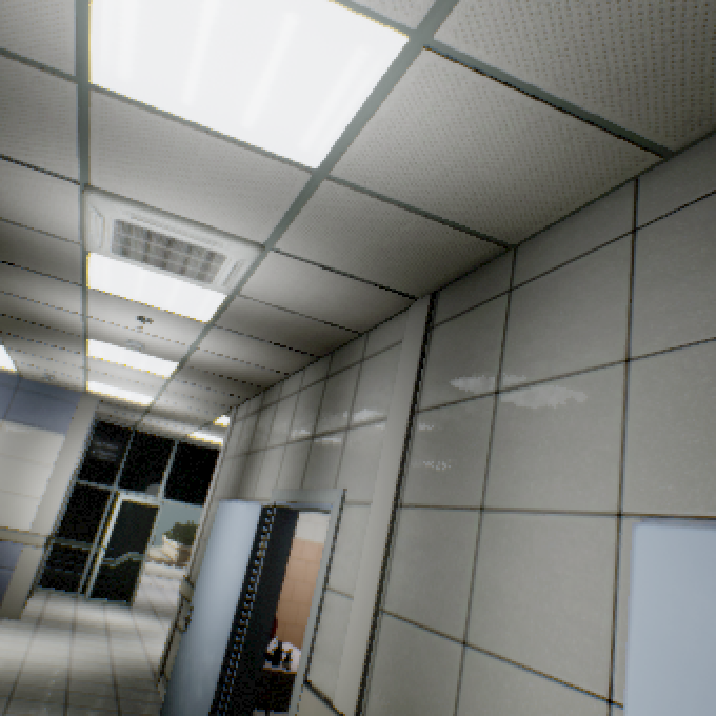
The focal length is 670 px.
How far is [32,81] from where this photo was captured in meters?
2.62

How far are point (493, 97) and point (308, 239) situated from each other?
63.3 inches

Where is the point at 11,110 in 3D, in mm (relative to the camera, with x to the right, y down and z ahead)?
(-1518, -1098, 2882)

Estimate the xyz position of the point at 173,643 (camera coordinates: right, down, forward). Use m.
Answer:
(-2.12, 3.23, 8.54)

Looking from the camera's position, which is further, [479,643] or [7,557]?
[7,557]

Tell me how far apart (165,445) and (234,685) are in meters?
9.89

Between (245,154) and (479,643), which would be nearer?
(479,643)

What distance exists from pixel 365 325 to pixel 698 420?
9.96 ft

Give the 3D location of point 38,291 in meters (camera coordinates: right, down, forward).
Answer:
(-2.68, -0.60, 5.77)

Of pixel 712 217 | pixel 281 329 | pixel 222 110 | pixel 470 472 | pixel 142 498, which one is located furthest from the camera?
pixel 142 498

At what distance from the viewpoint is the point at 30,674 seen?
7869 millimetres

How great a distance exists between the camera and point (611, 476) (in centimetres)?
217

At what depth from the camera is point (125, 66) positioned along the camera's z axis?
7.82 ft

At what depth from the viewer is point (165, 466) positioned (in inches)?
587

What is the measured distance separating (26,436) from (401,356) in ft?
29.1

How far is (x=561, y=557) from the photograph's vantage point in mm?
2318

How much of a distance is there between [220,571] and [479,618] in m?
4.27

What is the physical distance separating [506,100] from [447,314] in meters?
1.70

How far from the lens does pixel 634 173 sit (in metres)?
2.35

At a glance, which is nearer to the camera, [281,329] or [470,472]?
[470,472]

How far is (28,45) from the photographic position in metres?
2.38

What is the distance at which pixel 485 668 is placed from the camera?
257 cm

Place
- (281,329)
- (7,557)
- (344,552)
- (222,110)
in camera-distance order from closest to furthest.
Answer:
(222,110), (344,552), (281,329), (7,557)
